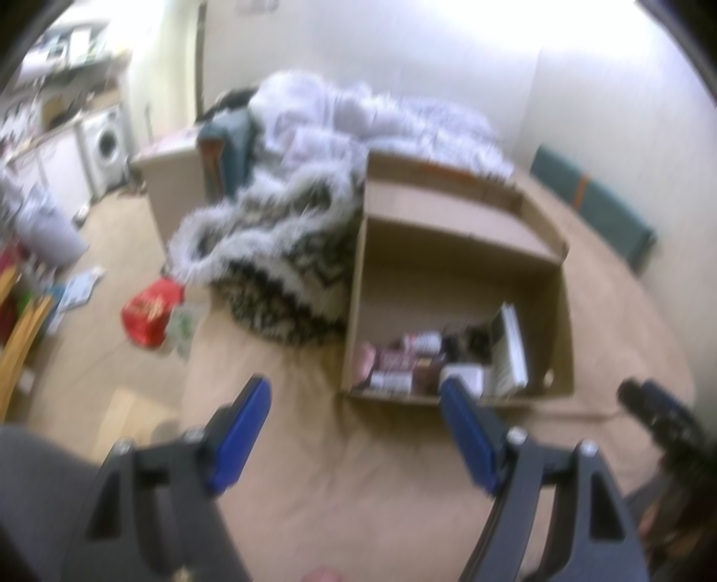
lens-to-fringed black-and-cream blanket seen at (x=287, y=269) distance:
331 mm
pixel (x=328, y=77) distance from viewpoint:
1194 mm
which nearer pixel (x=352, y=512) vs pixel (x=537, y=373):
pixel (x=352, y=512)
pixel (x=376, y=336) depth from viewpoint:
348 mm
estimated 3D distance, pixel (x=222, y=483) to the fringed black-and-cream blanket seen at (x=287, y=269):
291 mm
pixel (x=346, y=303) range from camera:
340 mm
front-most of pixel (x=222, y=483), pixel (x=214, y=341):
pixel (x=222, y=483)
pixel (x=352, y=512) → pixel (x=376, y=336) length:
214 mm
